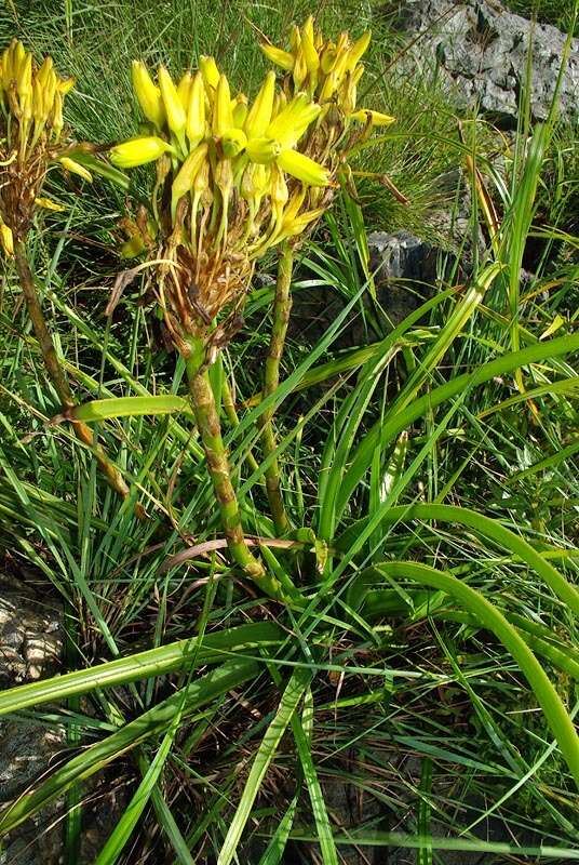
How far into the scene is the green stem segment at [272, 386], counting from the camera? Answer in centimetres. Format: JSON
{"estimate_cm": 99.9}
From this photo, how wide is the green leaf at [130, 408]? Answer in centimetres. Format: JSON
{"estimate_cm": 1.3}
